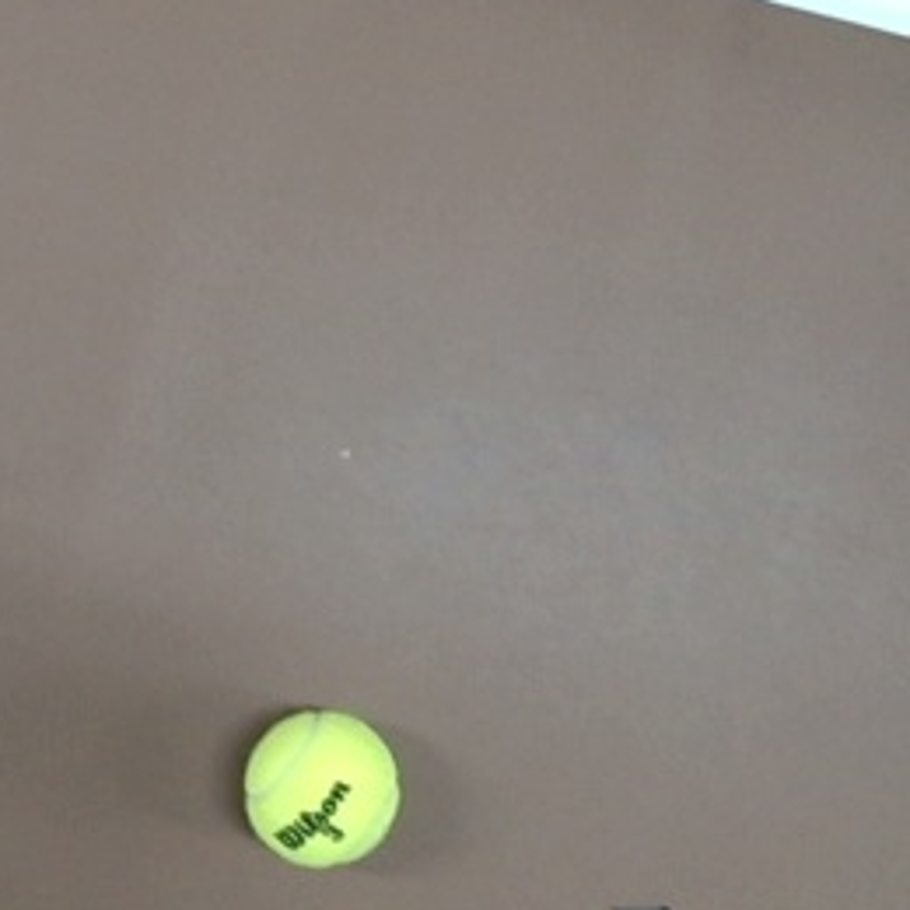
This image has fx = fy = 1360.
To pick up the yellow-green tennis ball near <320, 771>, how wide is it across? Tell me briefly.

Approximately 6.7 cm.

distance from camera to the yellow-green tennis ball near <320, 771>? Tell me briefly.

Maybe 59.6 cm.

